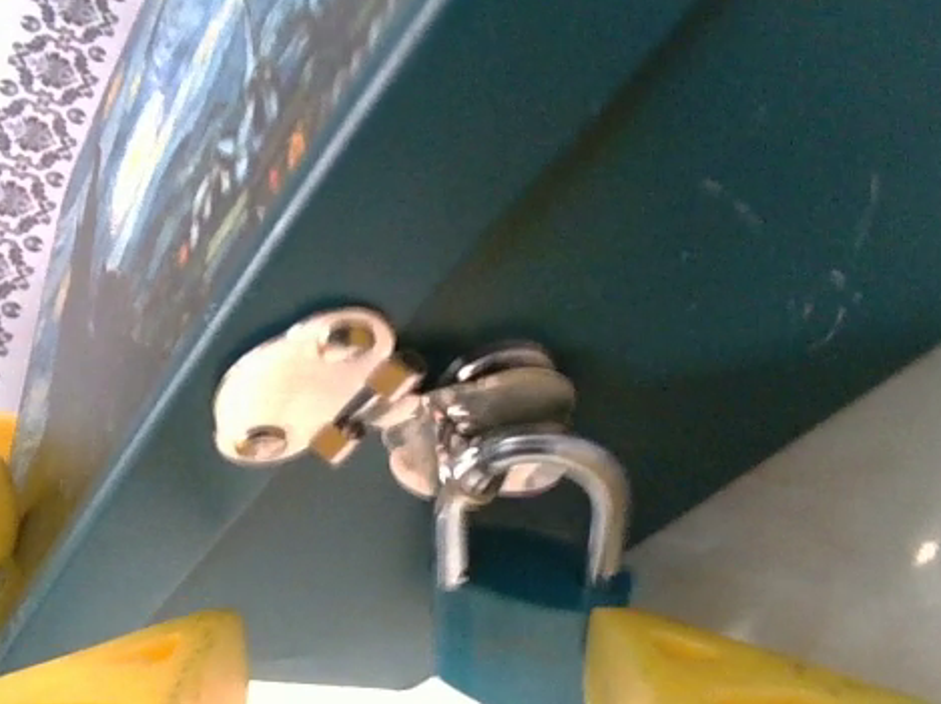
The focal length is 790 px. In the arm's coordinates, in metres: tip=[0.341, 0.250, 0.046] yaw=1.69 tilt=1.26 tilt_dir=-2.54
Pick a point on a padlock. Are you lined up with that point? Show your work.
Padlock: at (518, 594)
Where the gripper would land if lowered straight down: (457, 654)
Offset right in the image ~ 0.012 m
Offset up in the image ~ 0.005 m
Image right, in the arm's axes = (cos(yaw), sin(yaw)) = (cos(1.69), sin(1.69)) = (-0.119, 0.993)
Image up, in the arm's axes = (-sin(yaw), cos(yaw)) = (-0.993, -0.119)
Move = offset right * image right + offset up * image up = 0.012 * (-0.119, 0.993) + 0.005 * (-0.993, -0.119) = (-0.006, 0.011) m
Goal = tip + move = (0.341, 0.250) + (-0.006, 0.011) = (0.335, 0.261) m
Distance to move = sqrt((-0.006)**2 + 0.011**2) = 0.013 m
Lined up (within 0.02 m)? 0.013 < 0.02, so yes
